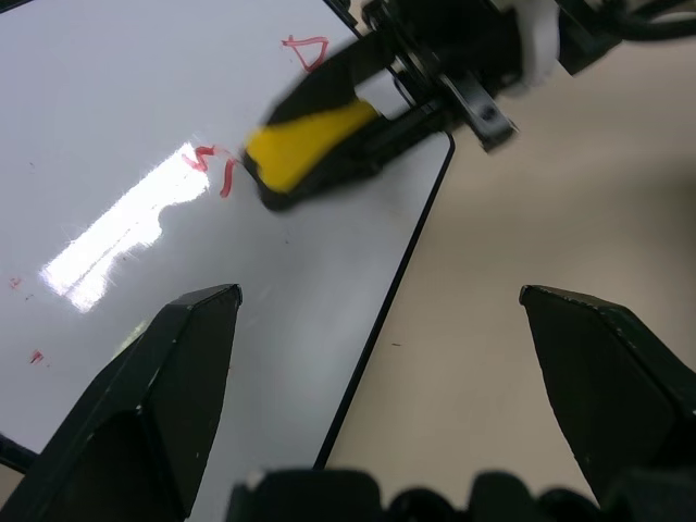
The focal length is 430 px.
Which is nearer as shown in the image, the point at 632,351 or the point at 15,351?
the point at 632,351

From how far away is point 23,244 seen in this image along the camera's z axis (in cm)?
13.6

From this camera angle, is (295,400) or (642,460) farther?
(295,400)

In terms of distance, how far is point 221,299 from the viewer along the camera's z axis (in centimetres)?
9.1

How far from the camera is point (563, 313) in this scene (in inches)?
3.41

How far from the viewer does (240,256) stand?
17.7cm

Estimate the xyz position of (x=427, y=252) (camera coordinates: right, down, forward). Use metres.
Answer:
(0.044, -0.006, 0.240)

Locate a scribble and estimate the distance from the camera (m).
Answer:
[226, 178], 0.185 m

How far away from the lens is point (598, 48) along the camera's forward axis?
6.06 inches

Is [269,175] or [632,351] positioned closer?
[632,351]

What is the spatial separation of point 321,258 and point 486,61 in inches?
4.13

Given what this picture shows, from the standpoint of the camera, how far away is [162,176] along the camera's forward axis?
0.556 ft

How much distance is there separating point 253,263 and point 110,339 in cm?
6.0

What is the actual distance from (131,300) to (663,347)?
14.9 centimetres

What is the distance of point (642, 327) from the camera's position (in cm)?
7.1

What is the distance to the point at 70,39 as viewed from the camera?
0.546 ft

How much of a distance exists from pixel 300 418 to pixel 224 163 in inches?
4.39

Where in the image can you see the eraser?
[305, 141]

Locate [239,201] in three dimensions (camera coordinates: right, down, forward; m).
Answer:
(-0.047, -0.027, 0.185)
